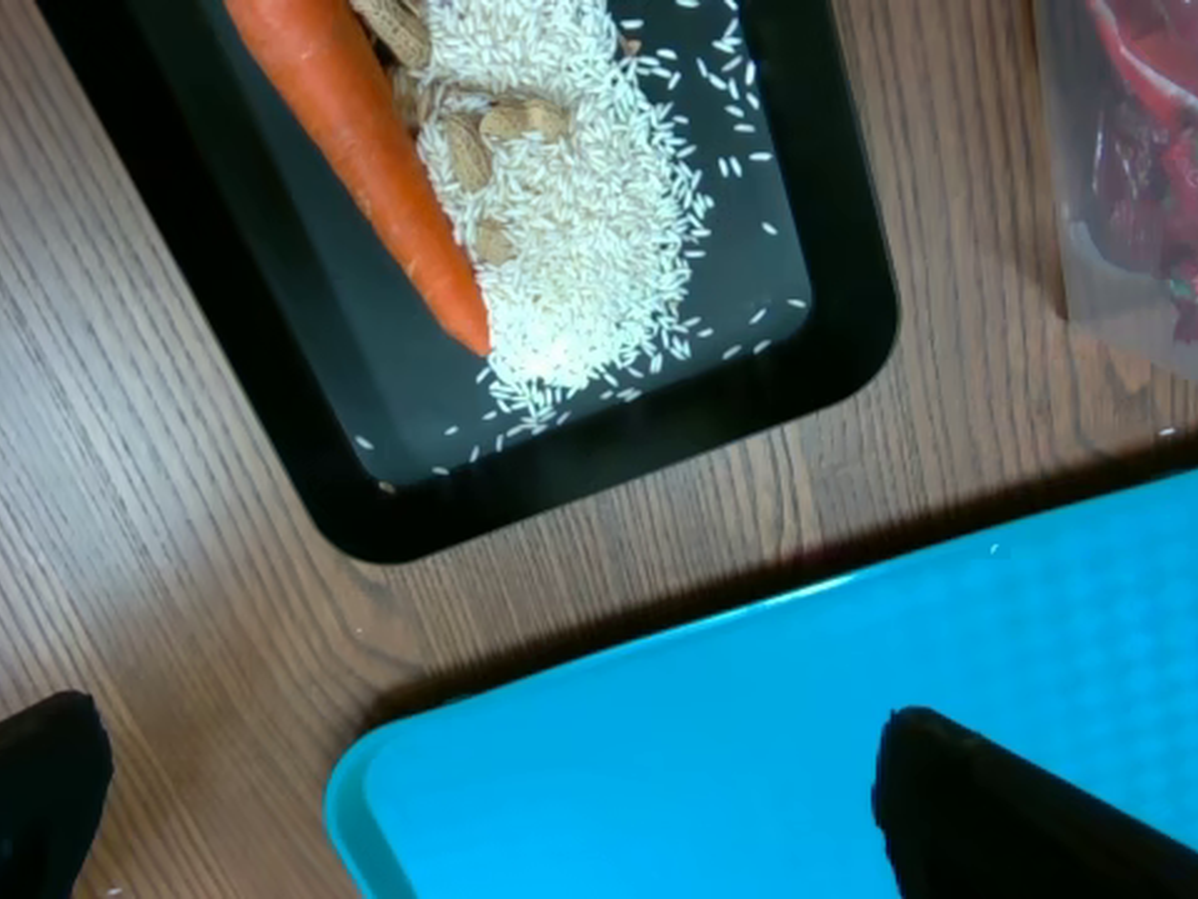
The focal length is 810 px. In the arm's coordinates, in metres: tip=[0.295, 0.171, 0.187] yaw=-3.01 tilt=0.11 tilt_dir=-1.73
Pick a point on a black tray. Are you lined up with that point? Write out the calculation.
Black tray: at (350, 365)
Spot straight below the gripper: (475, 358)
Offset right in the image ≈ -0.042 m
Offset up in the image ≈ -0.003 m
Image right, in the arm's axes = (cos(yaw), sin(yaw)) = (cos(-3.01), sin(-3.01)) = (-0.991, -0.131)
Image up, in the arm's axes = (-sin(yaw), cos(yaw)) = (0.131, -0.991)
Move = offset right × image right + offset up × image up = -0.042 × (-0.991, -0.131) + (-0.003) × (0.131, -0.991) = (0.041, 0.008) m
New position = tip + move = (0.295, 0.171) + (0.041, 0.008) = (0.336, 0.179) m
Length of the move = √(0.041² + 0.008²) = 0.042 m
Lined up (within 0.02 m)? 0.042 ≥ 0.02, so no
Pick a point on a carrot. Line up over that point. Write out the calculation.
Carrot: at (305, 38)
Spot straight below the gripper: (475, 358)
Offset right in the image ≈ -0.045 m
Offset up in the image ≈ 0.094 m
Image right, in the arm's axes = (cos(yaw), sin(yaw)) = (cos(-3.01), sin(-3.01)) = (-0.991, -0.131)
Image up, in the arm's axes = (-sin(yaw), cos(yaw)) = (0.131, -0.991)
Move = offset right × image right + offset up × image up = -0.045 × (-0.991, -0.131) + 0.094 × (0.131, -0.991) = (0.057, -0.087) m
New position = tip + move = (0.295, 0.171) + (0.057, -0.087) = (0.352, 0.084) m
Length of the move = √(0.057² + (-0.087)²) = 0.104 m
Lined up already (within 0.02 m)? 0.104 ≥ 0.02, so no
